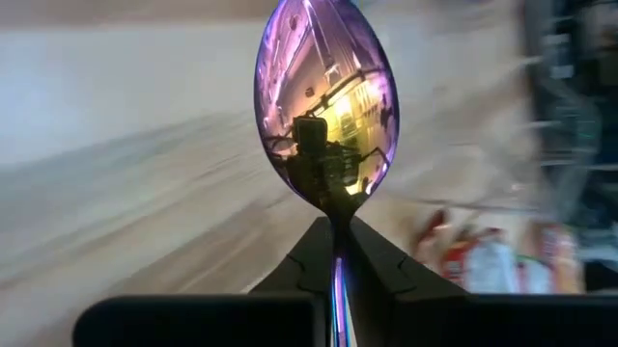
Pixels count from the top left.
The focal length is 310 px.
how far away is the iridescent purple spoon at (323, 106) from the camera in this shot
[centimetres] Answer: 8.8 centimetres
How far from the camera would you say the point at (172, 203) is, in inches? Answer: 5.5 inches
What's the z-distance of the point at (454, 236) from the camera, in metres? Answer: 0.318 metres
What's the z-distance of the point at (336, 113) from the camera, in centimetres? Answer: 8.8 centimetres
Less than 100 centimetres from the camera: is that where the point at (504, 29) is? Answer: Yes
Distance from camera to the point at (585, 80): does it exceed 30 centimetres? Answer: Yes
